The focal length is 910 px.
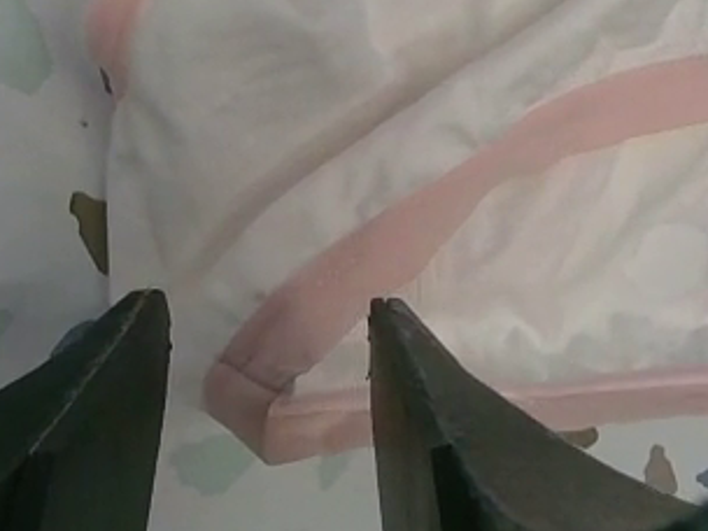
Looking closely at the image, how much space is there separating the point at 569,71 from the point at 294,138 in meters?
0.066

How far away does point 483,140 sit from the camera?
194mm

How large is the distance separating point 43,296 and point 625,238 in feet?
0.445

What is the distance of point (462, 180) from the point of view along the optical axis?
19.5 centimetres

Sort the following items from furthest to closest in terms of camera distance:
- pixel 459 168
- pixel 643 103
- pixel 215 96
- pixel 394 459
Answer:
pixel 643 103, pixel 459 168, pixel 215 96, pixel 394 459

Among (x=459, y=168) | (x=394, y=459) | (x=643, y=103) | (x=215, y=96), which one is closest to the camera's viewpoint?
(x=394, y=459)

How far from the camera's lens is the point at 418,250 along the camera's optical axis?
19.5cm

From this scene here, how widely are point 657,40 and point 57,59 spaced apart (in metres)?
0.136

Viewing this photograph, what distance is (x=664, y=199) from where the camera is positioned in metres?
0.225

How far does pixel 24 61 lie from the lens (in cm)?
16.3

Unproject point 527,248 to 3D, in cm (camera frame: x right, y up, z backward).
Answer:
(4.0, 0.4, -21.2)

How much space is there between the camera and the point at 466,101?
0.189 m

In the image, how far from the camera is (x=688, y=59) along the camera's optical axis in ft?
0.710

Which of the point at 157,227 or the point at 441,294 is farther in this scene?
the point at 441,294

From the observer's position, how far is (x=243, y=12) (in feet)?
0.540

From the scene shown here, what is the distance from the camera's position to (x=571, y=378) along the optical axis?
9.10 inches

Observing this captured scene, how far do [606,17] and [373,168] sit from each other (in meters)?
0.066

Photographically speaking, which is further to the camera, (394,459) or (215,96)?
(215,96)

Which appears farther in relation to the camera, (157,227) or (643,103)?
(643,103)

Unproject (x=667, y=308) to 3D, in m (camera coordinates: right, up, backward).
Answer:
(0.079, -0.010, -0.236)

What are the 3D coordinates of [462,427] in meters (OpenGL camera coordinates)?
(0.011, -0.016, -0.094)

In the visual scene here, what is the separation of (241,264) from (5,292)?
0.150ft

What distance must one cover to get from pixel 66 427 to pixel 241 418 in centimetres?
10.3
